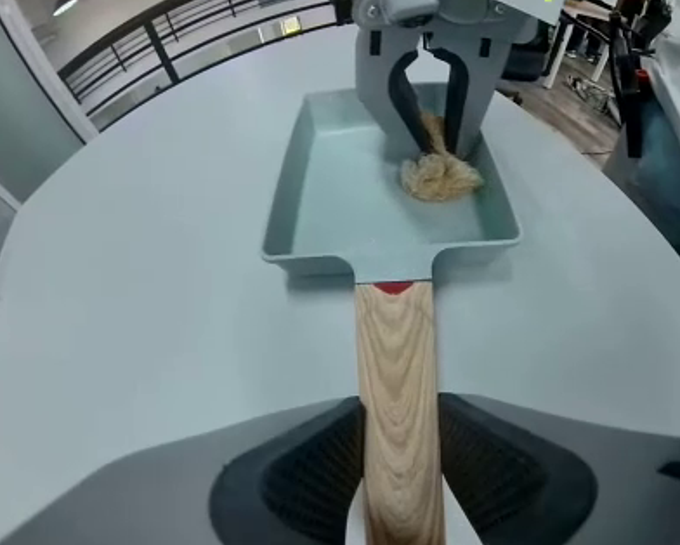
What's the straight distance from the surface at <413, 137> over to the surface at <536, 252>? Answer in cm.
It's about 13 cm.

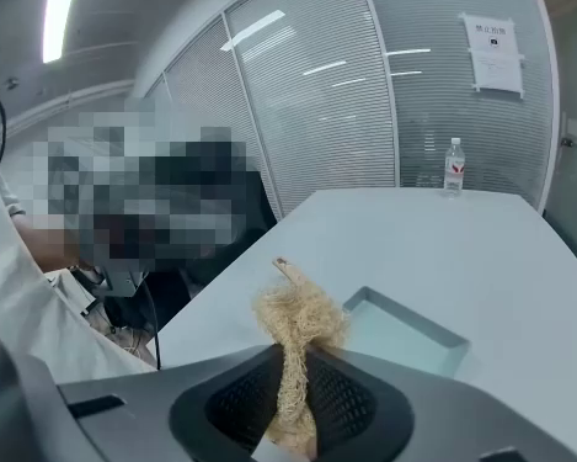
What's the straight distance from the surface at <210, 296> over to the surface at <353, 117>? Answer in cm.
It's about 127 cm.

